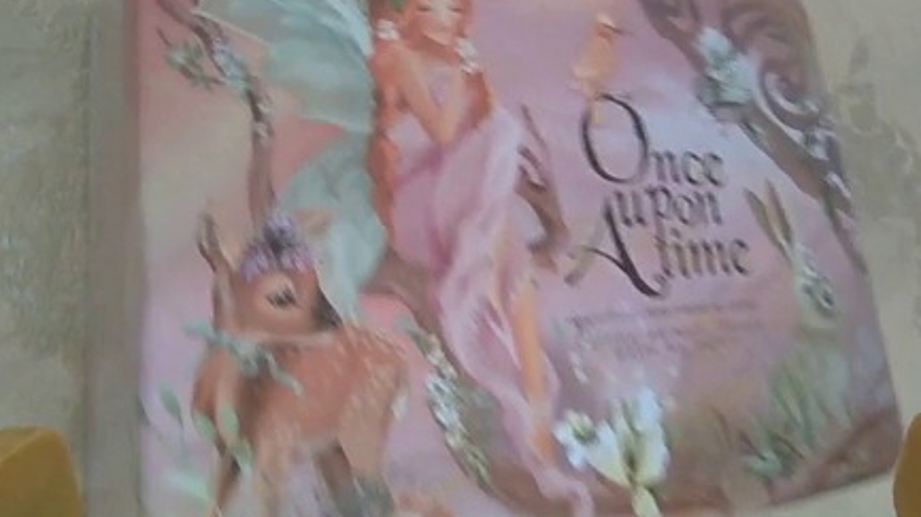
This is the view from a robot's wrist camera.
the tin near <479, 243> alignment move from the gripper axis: Left by 0.2 cm; down by 3.9 cm.
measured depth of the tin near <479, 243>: 20.9 cm.
